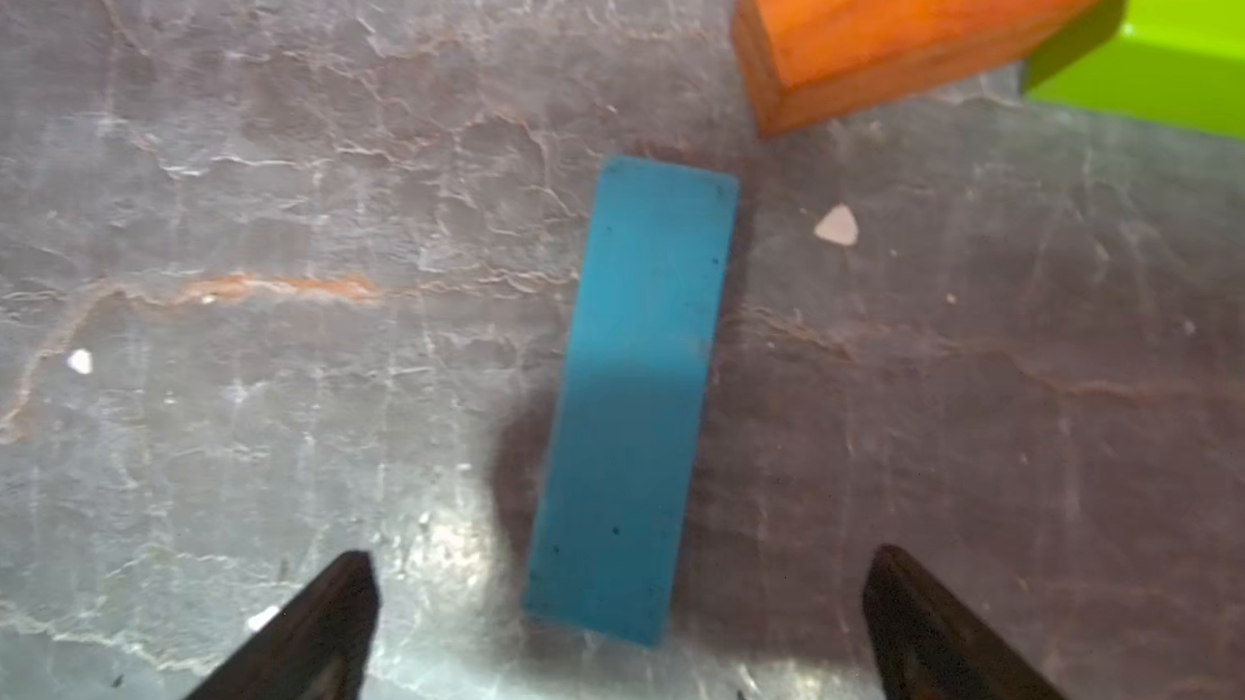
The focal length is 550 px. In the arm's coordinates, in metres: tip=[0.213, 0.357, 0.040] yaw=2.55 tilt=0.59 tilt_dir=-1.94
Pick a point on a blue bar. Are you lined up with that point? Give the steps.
Blue bar: pixel (638, 399)
Where the gripper would land: (628, 553)
Offset right in the image ≈ 0.002 m
Offset up in the image ≈ 0.028 m
Image right, in the arm's axes = (cos(yaw), sin(yaw)) = (cos(2.55), sin(2.55)) = (-0.830, 0.558)
Image up, in the arm's axes = (-sin(yaw), cos(yaw)) = (-0.558, -0.830)
Move = offset right · image right + offset up · image up = 0.002 · (-0.830, 0.558) + 0.028 · (-0.558, -0.830) = (-0.017, -0.022) m
New position = tip + move = (0.213, 0.357) + (-0.017, -0.022) = (0.196, 0.335) m
Length of the move = √((-0.017)² + (-0.022)²) = 0.028 m
Lined up (within 0.02 m)? 0.028 ≥ 0.02, so no
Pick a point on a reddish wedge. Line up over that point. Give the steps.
Reddish wedge: pixel (885, 33)
Where the gripper would land: (628, 553)
Offset right in the image ≈ 0.047 m
Offset up in the image ≈ 0.090 m
Image right, in the arm's axes = (cos(yaw), sin(yaw)) = (cos(2.55), sin(2.55)) = (-0.830, 0.558)
Image up, in the arm's axes = (-sin(yaw), cos(yaw)) = (-0.558, -0.830)
Move = offset right · image right + offset up · image up = 0.047 · (-0.830, 0.558) + 0.090 · (-0.558, -0.830) = (-0.089, -0.048) m
New position = tip + move = (0.213, 0.357) + (-0.089, -0.048) = (0.124, 0.309) m
Length of the move = √((-0.089)² + (-0.048)²) = 0.101 m
Already lined up (within 0.02 m)? 0.101 ≥ 0.02, so no
